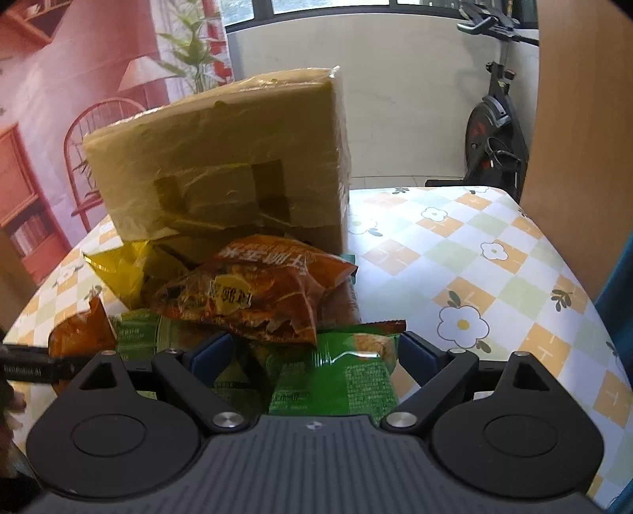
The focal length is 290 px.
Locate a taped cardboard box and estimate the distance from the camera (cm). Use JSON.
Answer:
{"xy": [222, 166], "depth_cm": 25.0}

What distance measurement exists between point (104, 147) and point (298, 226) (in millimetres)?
233

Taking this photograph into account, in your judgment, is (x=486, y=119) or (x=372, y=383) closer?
(x=372, y=383)

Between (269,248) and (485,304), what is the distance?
235mm

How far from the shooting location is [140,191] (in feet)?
0.90

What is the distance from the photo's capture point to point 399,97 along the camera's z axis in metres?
1.38

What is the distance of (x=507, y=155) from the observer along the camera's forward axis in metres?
0.74

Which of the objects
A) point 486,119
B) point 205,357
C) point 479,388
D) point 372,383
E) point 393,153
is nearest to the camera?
point 479,388

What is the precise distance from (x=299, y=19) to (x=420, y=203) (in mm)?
1405

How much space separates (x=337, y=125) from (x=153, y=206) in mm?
210

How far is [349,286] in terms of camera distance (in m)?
0.26

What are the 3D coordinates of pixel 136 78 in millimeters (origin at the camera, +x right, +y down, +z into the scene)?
(-705, -729, 848)

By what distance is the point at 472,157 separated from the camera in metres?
1.27

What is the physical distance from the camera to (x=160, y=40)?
849mm

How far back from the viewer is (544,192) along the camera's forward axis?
389mm

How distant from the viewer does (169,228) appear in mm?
298

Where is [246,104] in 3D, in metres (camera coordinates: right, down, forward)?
(-0.054, -0.127, 0.210)

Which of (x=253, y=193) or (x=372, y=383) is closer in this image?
(x=372, y=383)
